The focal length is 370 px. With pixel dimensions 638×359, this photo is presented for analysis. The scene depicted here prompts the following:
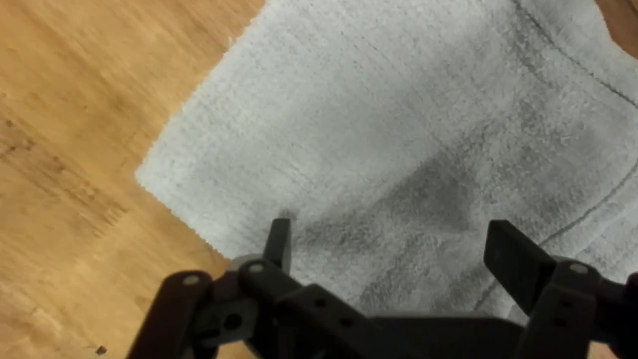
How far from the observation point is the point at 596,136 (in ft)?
0.542

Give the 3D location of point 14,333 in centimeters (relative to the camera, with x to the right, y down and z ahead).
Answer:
(-16.3, 8.2, 19.6)

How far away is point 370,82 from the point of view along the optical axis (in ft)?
0.534

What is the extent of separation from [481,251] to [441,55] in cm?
9.3

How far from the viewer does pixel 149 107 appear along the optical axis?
17.1 centimetres

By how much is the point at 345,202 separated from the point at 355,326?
0.306ft

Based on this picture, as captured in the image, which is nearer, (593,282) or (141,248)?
(593,282)

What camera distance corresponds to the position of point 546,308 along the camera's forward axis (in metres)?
0.090

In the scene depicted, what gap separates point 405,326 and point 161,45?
153 millimetres

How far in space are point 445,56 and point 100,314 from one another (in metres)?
0.215

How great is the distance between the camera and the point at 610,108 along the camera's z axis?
164mm

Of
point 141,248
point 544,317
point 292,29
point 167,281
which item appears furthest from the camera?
point 141,248

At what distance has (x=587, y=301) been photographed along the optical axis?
0.092 meters

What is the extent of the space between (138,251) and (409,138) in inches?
5.73

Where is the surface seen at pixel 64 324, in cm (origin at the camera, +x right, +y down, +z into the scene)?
(-13.6, 7.6, 19.5)

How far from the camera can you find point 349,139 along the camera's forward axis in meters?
0.167

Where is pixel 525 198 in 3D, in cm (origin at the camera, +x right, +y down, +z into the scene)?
(9.6, 0.8, 17.1)

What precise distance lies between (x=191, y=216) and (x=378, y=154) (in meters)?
0.093

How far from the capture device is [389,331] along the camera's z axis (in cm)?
8.3

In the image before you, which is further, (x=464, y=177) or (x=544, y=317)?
(x=464, y=177)

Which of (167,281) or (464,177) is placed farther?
(464,177)

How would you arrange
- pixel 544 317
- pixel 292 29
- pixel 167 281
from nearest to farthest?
pixel 544 317 → pixel 167 281 → pixel 292 29

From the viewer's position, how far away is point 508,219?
0.566 feet
